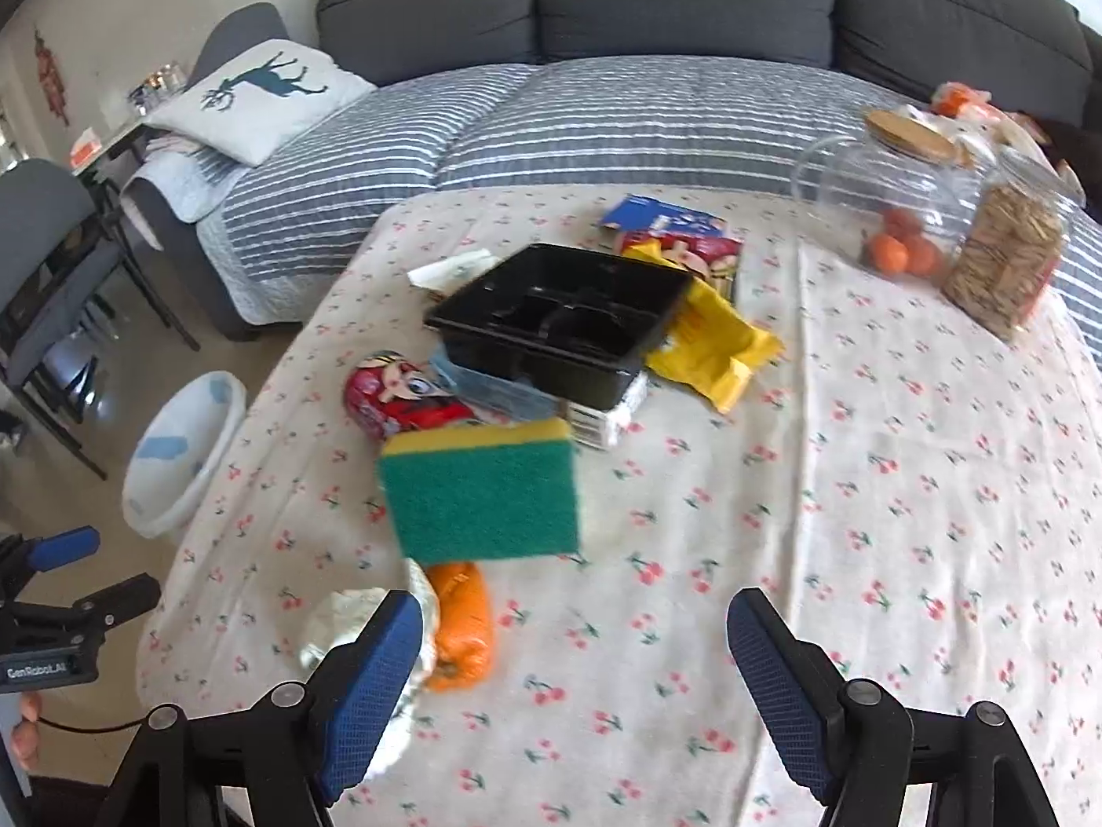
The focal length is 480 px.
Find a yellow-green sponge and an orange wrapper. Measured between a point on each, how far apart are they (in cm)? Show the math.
Yellow-green sponge: at (487, 491), depth ≈ 20.8 cm
Orange wrapper: at (460, 624), depth ≈ 20.5 cm
Gap across the image ≈ 6.2 cm
Depth gap = 20.8 - 20.5 = 0.3 cm
Total distance = √(gap across the image² + depth gap²) = √(6.2² + 0.3²) = 6.2 cm
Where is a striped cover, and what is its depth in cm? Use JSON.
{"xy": [613, 122], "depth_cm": 43.3}
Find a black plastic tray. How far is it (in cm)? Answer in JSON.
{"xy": [566, 326], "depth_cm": 24.9}
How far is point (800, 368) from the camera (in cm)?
27.9
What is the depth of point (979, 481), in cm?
22.2
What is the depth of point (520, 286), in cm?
28.6
